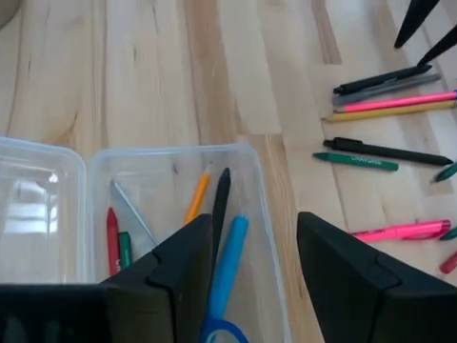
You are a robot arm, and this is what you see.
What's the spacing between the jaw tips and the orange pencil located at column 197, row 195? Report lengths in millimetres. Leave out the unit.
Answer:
147
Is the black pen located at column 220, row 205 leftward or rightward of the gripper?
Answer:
left
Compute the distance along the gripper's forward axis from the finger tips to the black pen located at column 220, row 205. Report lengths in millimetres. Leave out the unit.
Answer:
131
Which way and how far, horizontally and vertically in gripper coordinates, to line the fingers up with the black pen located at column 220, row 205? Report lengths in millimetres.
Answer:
left by 17 and down by 54
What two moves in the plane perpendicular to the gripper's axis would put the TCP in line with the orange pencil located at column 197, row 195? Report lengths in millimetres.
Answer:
left by 36 and down by 47
